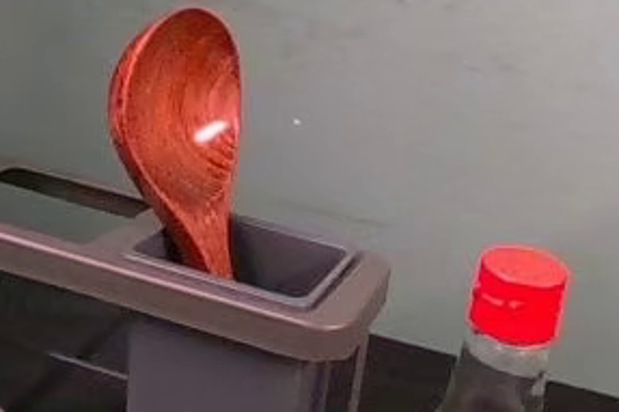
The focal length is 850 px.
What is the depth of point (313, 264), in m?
0.29
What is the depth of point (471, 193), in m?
0.83
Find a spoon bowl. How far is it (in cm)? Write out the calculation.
Pixel: (177, 78)
Edges: (174, 11), (174, 244)
Span in pixels = 244 − 11 = 233 px
True span ≈ 7.5 cm
Depth = focal length × true span ÷ span in pixels = 850 × 7.5 ÷ 233 = 27.4 cm
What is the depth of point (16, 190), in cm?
31.1
